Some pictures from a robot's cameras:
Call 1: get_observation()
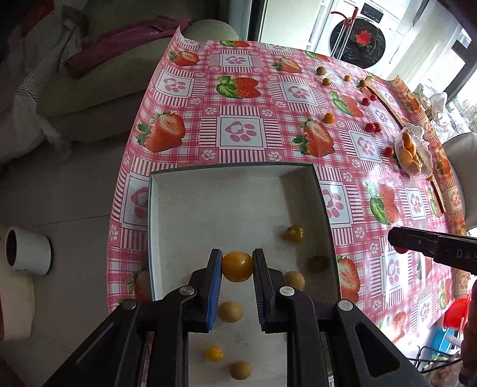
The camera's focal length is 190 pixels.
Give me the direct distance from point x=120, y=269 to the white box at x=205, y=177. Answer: About 15.5 centimetres.
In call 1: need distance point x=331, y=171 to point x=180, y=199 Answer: About 23.3 centimetres.
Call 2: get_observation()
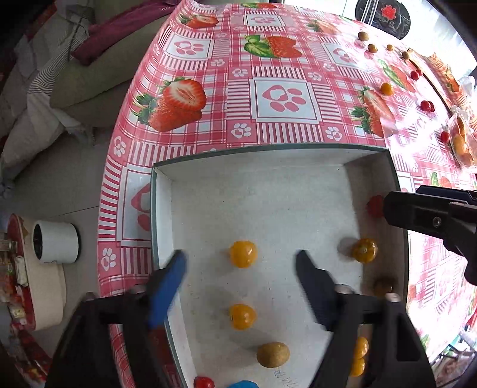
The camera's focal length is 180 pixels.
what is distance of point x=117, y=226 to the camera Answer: About 12.9 centimetres.
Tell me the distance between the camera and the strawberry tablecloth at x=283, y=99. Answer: About 17.8 centimetres.
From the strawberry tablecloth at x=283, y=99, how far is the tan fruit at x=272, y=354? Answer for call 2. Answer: About 24.7 centimetres.
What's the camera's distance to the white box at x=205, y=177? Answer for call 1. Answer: About 23.9 centimetres.
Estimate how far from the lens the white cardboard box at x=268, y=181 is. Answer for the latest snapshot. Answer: About 15.6 centimetres.
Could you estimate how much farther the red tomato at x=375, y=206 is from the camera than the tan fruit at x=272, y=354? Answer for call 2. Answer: About 3.3 centimetres.
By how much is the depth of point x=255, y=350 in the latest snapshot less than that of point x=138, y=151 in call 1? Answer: 10.8 centimetres.
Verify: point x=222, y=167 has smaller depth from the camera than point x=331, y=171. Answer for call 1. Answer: Yes.
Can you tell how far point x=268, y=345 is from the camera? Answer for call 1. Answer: About 17.6 centimetres.
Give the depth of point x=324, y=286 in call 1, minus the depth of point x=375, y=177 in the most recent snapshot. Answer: 6.0 centimetres.
